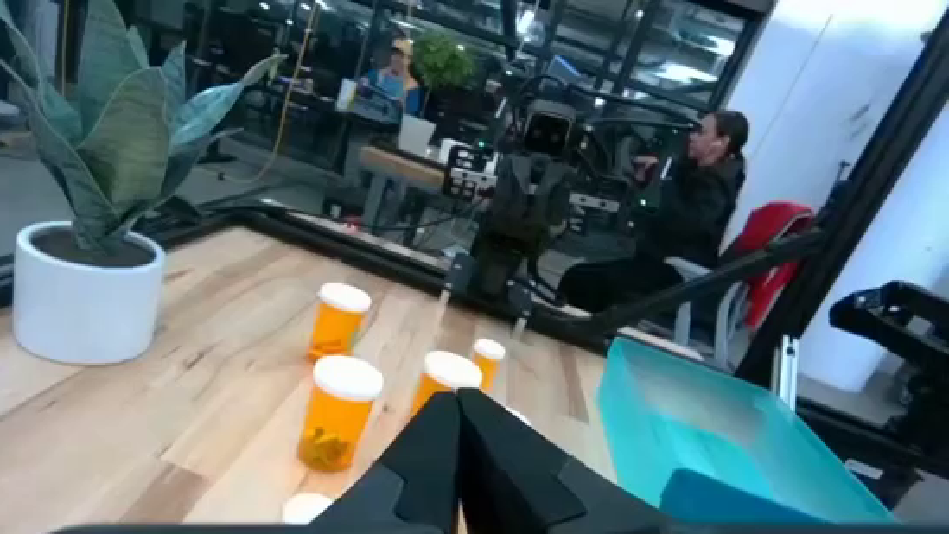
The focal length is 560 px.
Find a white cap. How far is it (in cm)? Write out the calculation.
Position in the image: (344, 374)
Endpoints: (314, 373), (383, 383)
Apparent size = √((383 − 314)² + (383 − 373)²) = 70 px
Real size ≈ 4.5 cm
Depth = focal length × real size ÷ apparent size = 560 × 4.5 ÷ 70 = 36.0 cm
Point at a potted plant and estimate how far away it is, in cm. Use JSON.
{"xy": [125, 137], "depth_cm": 33.5}
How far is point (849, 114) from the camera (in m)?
3.650
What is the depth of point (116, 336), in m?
0.404
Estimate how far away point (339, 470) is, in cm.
37.9
